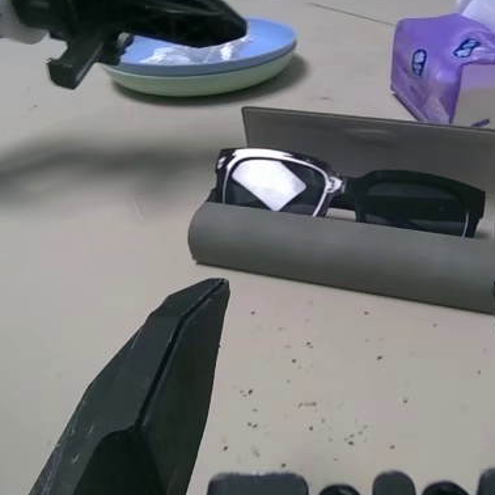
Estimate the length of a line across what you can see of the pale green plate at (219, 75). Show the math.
True size ≈ 14.3 cm
Endpoints: (118, 83), (280, 71)
Size in the image = √((280 − 118)² + (83 − 71)²) = 162 px
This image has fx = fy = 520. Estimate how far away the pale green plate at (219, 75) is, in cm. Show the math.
Distance from the camera = focal length × true size / size in the image = 520 × 14.3 / 162 = 45.9 cm
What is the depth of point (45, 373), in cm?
20.7
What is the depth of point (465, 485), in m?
0.169
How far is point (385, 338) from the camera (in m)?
0.223
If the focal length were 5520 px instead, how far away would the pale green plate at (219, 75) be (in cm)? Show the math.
Distance from the camera = focal length × true size / size in the image = 5520 × 14.3 / 162 = 487.3 cm
